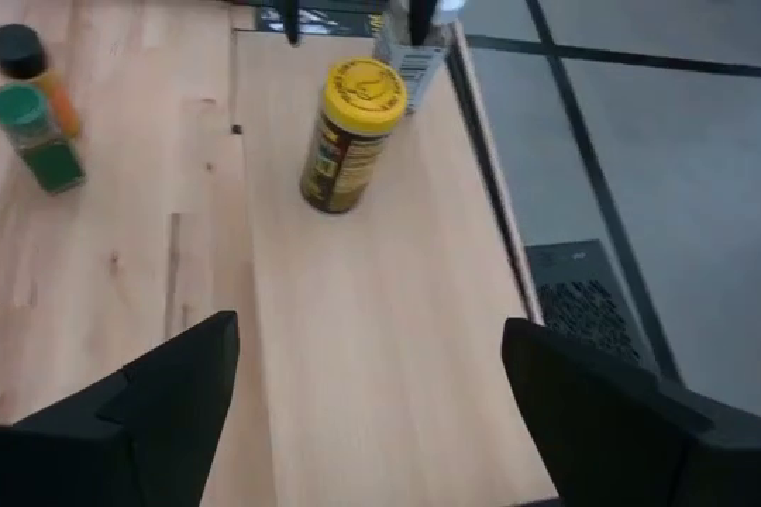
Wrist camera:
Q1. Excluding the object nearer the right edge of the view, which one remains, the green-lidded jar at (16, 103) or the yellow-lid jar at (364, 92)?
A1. the green-lidded jar

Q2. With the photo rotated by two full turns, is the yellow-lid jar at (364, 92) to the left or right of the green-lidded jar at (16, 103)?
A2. right

